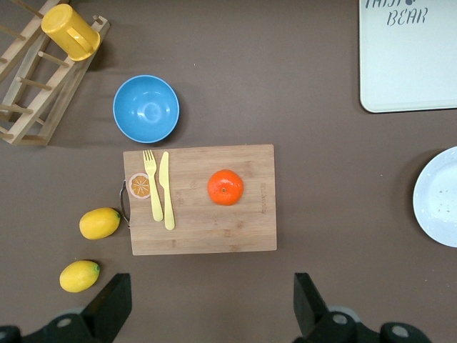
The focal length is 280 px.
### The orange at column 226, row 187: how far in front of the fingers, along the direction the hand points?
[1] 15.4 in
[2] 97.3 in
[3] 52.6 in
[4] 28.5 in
[1] 15.4 in

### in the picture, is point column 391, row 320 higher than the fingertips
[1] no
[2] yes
[1] no

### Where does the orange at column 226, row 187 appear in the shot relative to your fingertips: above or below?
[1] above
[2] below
[1] above

